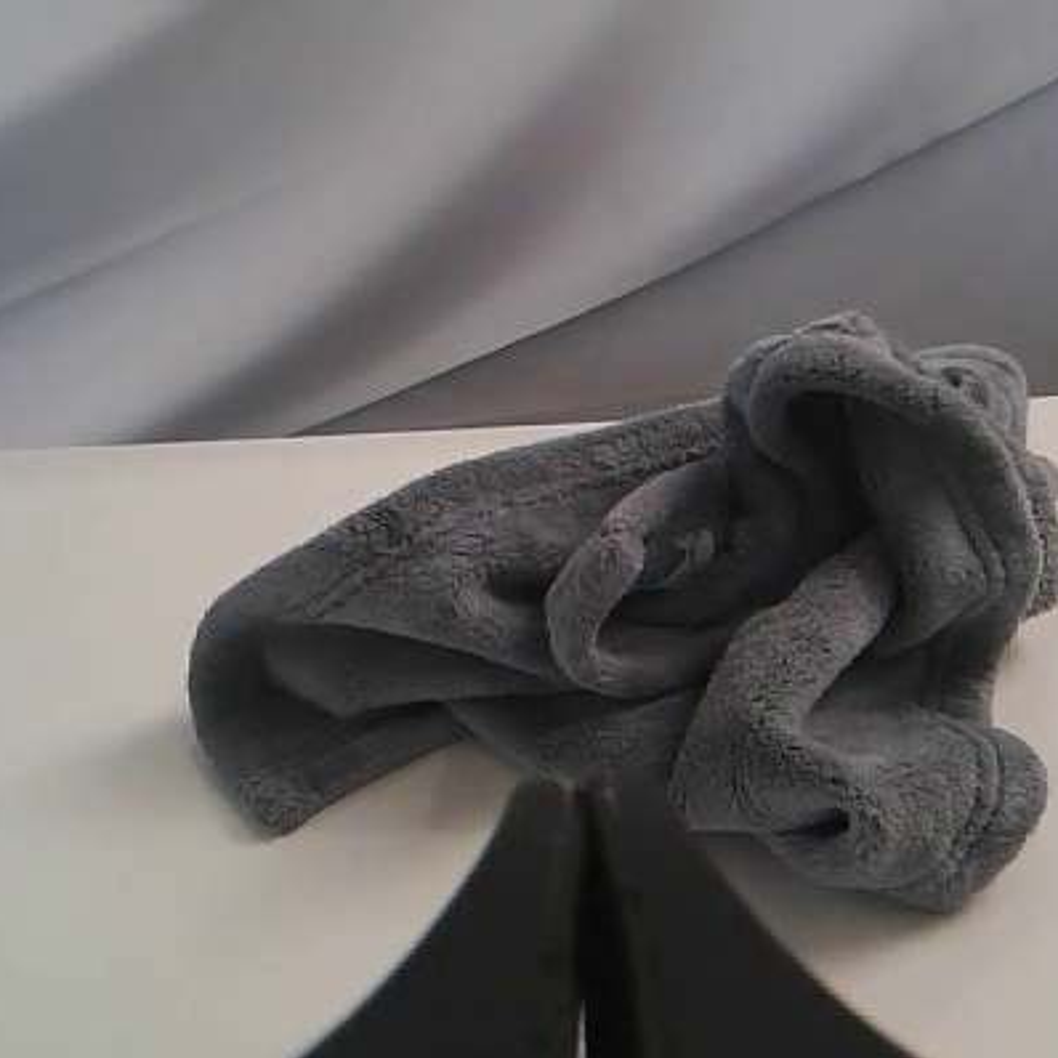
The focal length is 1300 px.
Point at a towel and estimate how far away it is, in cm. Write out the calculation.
Location: (740, 596)
Edge pixels: (307, 544), (1015, 627)
Apparent span = sqrt((1015 - 307)**2 + (627 - 544)**2) = 713 px
True span ~ 23.8 cm
Distance from the camera = focal length * true span / apparent span = 1300 * 23.8 / 713 = 43.4 cm
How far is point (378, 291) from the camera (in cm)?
109.7
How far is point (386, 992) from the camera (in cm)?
7.9
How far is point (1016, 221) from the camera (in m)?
1.068
